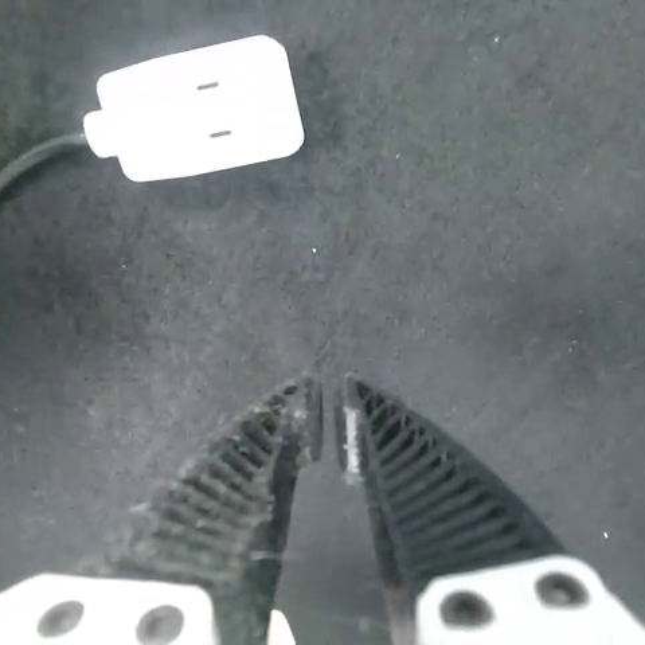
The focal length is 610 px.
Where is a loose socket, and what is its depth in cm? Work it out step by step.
Location: (198, 109)
Edges: (91, 136), (294, 90)
Span in pixels = √((294 − 91)² + (136 − 90)²) = 208 px
Physical span ≈ 5.6 cm
Depth = focal length × physical span ÷ span in pixels = 610 × 5.6 ÷ 208 = 16.4 cm
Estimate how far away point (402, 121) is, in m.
0.182
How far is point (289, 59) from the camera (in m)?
0.175
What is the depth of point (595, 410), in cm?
21.4
